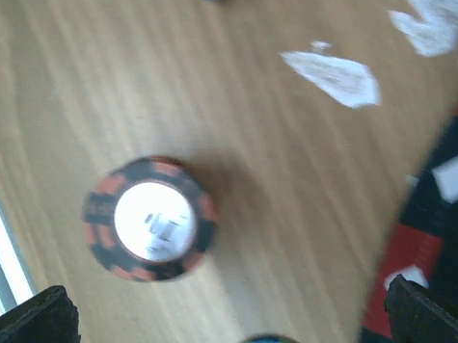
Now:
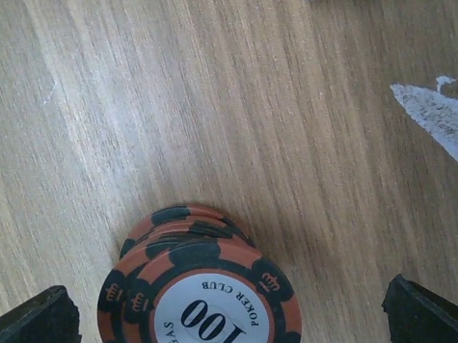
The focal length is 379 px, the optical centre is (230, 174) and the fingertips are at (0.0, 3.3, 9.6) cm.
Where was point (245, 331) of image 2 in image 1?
[178, 224]
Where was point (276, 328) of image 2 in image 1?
[198, 219]
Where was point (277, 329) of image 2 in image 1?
[198, 220]
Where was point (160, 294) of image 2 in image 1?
[117, 201]
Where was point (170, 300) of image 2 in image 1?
[124, 204]
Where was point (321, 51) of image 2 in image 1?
[230, 37]
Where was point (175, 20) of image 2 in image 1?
[132, 31]
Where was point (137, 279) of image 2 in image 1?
[103, 194]
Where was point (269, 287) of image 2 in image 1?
[191, 190]
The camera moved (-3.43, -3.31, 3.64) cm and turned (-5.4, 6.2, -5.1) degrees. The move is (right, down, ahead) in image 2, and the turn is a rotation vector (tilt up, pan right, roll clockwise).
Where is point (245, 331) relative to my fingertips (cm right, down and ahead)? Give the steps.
In image 1: (178, 224)
Lens distortion: small
Corrected for the turn = (178, 224) rotated by (5.4, -6.2, 5.1) degrees = (133, 182)
Parallax in y = 182 - 331 = -149 px
Pixels from centre = 182 - 174 = 8 px
Depth = (focal length * move down - pixels from centre * move ahead) / parallax = (379 * (-3.31) - 8 * 3.64) / (-149) = (-1254.49 - 29.12) / (-149) = -1283.61 / (-149) = 8.6 cm
Right of the camera = (x - centre x) * depth / focal length = (245 - 230) * 8.6 / 379 = 0.3 cm
Down from the camera = (y - centre y) * depth / focal length = (331 - 174) * 8.6 / 379 = 3.6 cm
From the fingertips = (right, down, depth) - fingertips = (0.3, 3.6, 8.6) - (0.0, 3.3, 9.6) = (0.3, 0.3, -1.0) cm
If I closed now, would that point be between the fingertips? yes
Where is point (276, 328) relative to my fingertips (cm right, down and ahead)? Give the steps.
In image 1: (198, 219)
Lens distortion: small
Corrected for the turn = (198, 219) rotated by (5.4, -6.2, 5.1) degrees = (154, 179)
Parallax in y = 179 - 328 = -149 px
Pixels from centre = 179 - 174 = 5 px
Depth = (focal length * move down - pixels from centre * move ahead) / parallax = (379 * (-3.31) - 5 * 3.64) / (-149) = (-1254.49 - 18.2) / (-149) = -1272.69 / (-149) = 8.5 cm
Right of the camera = (x - centre x) * depth / focal length = (276 - 230) * 8.5 / 379 = 1.0 cm
Down from the camera = (y - centre y) * depth / focal length = (328 - 174) * 8.5 / 379 = 3.5 cm
From the fingertips = (right, down, depth) - fingertips = (1.0, 3.5, 8.5) - (0.0, 3.3, 9.6) = (1.0, 0.2, -1.1) cm
If I closed now, would that point be between the fingertips? yes
